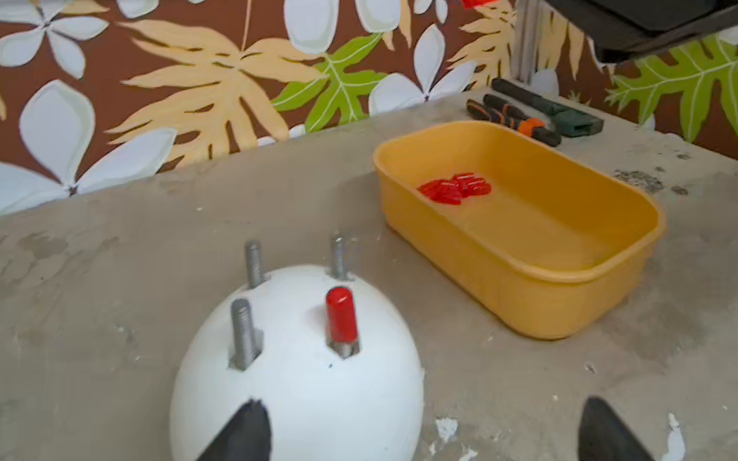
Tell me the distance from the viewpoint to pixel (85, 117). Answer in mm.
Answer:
576 mm
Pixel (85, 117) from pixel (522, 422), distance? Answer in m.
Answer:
0.516 m
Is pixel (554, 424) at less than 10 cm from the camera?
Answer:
no
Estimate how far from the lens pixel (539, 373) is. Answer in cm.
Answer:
35.9 cm
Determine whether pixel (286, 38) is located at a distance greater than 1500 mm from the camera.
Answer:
no
